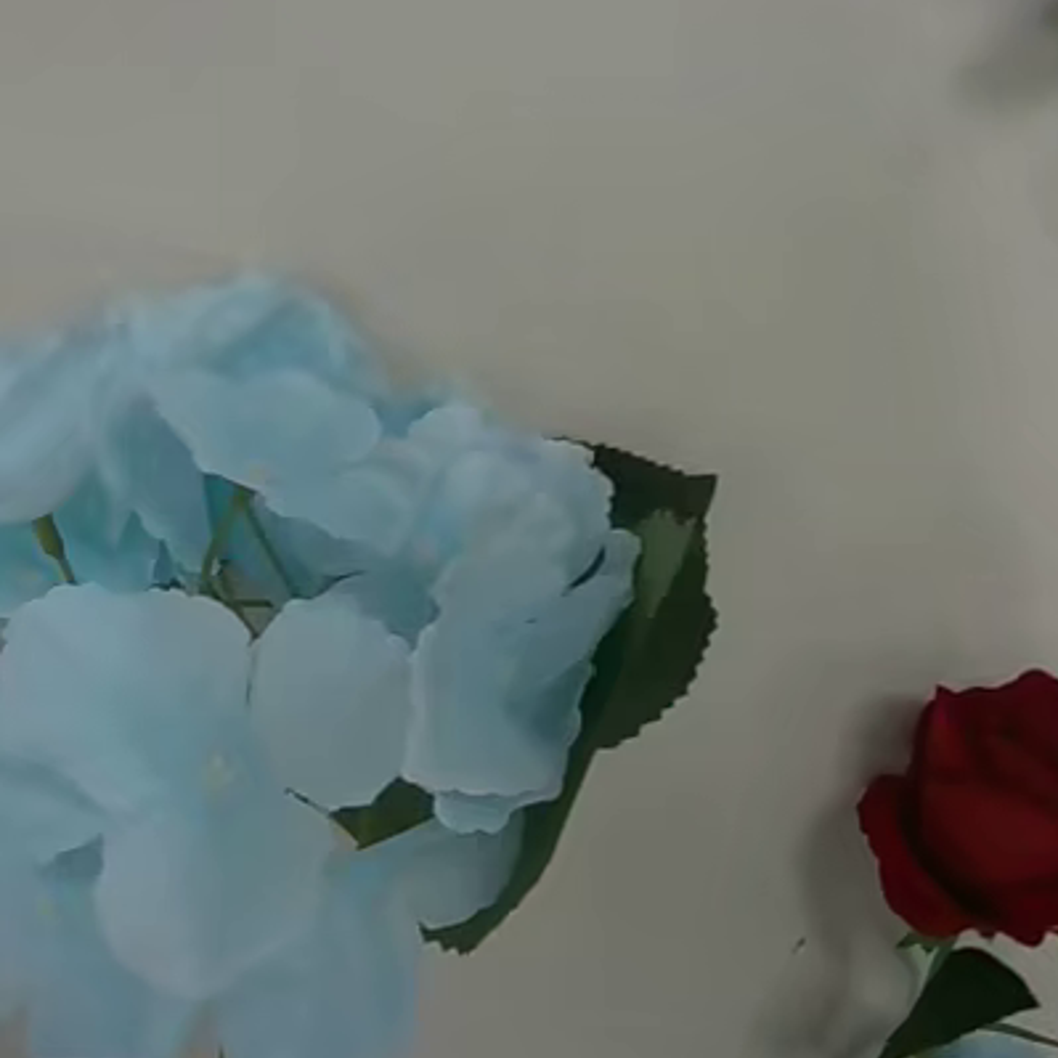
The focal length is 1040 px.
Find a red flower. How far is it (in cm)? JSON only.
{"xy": [1027, 807], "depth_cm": 29.2}
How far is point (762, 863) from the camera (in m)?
0.335
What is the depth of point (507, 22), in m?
0.243
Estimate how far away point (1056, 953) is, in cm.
41.4
